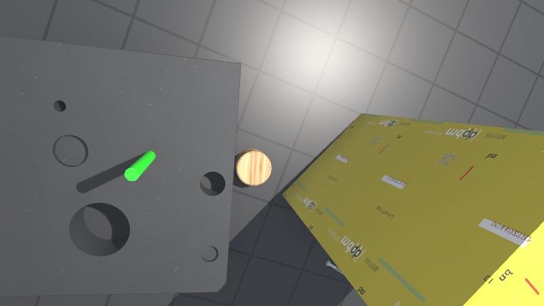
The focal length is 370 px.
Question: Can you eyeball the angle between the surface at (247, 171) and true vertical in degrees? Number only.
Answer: 90

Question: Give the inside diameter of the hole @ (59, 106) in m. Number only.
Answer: 0.008

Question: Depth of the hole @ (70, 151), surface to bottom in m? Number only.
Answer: 0.005

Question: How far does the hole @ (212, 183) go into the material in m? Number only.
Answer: 0.021

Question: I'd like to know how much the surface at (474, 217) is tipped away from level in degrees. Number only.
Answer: 90

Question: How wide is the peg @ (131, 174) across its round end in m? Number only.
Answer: 0.007

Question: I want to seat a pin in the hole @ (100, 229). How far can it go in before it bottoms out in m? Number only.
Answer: 0.033

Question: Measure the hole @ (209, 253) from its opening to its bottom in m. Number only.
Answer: 0.003

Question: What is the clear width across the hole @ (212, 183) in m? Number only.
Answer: 0.019

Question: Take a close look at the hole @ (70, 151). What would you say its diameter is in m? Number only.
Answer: 0.022

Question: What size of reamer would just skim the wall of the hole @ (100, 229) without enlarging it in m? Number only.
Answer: 0.041

